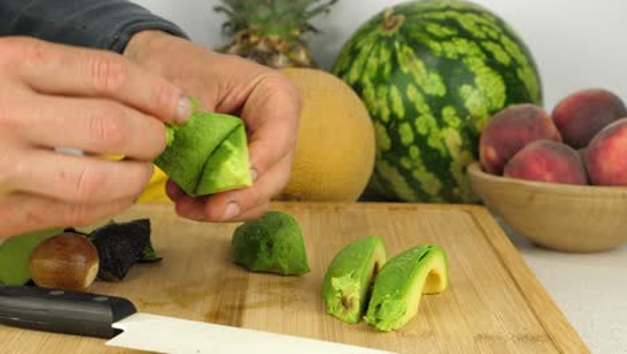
| the cantaloupe melon max extent | 13 centimeters |
| distance camera to the peach at 513,134 | 144 centimeters |
| 3D dist the peach at 513,134 to the cantaloupe melon at 330,141 | 18 centimeters |
| longest side of the peach at 513,134 | 8 centimeters |
